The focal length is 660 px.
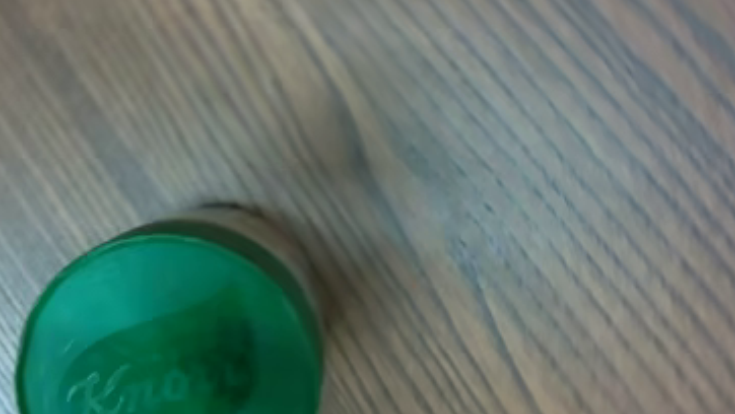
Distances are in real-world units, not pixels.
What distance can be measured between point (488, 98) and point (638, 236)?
0.215 ft

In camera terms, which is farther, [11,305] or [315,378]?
[11,305]

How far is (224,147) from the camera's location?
0.213 meters

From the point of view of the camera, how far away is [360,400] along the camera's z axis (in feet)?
0.722

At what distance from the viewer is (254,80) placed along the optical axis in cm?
21.2

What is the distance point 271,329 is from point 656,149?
0.148 m

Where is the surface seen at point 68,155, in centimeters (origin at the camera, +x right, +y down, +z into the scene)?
(-9.9, -1.8, 20.9)

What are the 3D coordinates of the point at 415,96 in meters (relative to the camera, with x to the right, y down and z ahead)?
(0.014, -0.035, 0.216)

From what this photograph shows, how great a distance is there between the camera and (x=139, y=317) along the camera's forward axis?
129 mm

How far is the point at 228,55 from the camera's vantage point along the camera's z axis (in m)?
0.211

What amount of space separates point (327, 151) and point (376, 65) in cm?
3.1

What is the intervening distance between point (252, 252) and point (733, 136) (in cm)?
16.4

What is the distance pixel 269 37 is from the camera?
0.212m

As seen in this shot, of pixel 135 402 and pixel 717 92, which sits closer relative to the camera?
pixel 135 402

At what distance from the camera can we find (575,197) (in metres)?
0.222

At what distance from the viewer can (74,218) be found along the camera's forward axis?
210 mm

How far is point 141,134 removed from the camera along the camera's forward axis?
211mm

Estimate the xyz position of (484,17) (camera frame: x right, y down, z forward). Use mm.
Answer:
(35, -59, 217)

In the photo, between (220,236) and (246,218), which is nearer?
(220,236)

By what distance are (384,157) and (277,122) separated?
36 millimetres

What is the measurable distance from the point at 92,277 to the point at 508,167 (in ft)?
0.453
